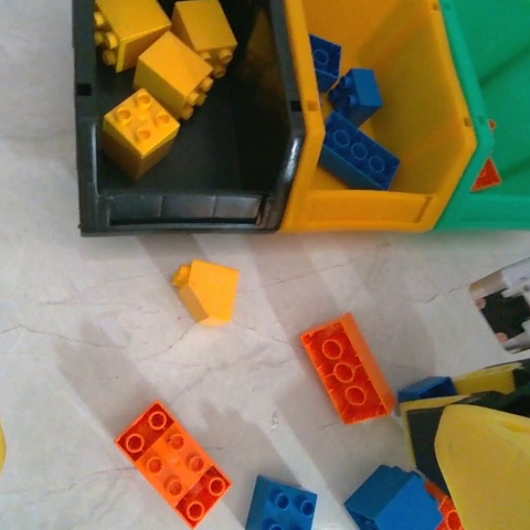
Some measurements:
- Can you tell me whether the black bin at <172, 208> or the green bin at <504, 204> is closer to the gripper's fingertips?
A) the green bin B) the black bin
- B
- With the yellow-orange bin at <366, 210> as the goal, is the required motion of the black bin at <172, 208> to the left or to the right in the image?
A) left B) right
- B
